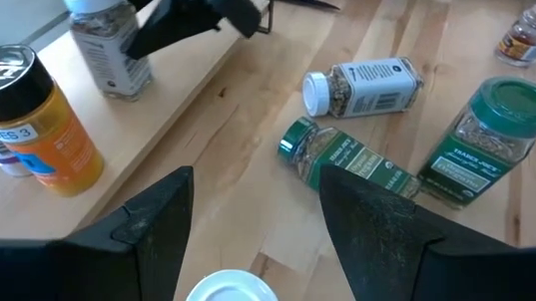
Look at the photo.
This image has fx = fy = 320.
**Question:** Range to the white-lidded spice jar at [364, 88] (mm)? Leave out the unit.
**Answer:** 307

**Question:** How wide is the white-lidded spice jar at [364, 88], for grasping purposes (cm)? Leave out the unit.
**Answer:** 5.4

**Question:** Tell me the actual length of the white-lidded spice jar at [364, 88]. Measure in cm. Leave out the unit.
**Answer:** 11.4

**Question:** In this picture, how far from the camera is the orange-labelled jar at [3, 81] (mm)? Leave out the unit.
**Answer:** 169

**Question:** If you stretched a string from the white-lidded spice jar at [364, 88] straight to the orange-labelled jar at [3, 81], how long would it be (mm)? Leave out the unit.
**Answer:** 286

